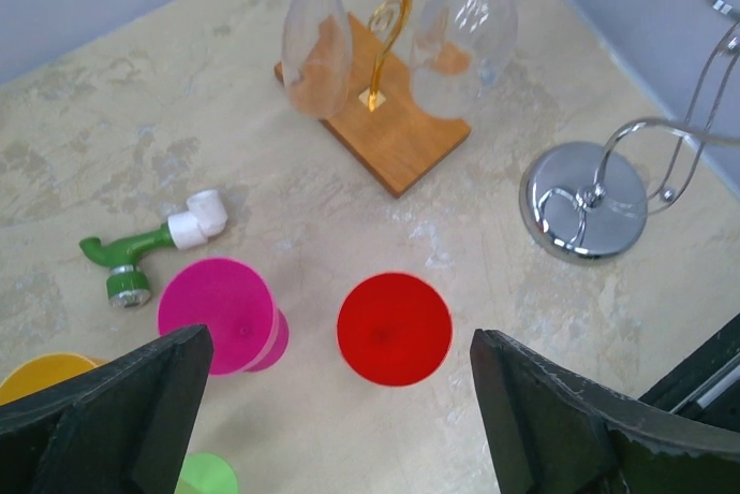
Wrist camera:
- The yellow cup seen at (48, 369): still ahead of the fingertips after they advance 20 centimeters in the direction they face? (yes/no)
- no
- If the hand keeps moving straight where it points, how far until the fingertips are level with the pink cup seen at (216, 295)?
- 0.137 meters
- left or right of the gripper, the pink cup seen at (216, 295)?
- left
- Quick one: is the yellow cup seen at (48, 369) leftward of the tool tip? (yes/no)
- yes
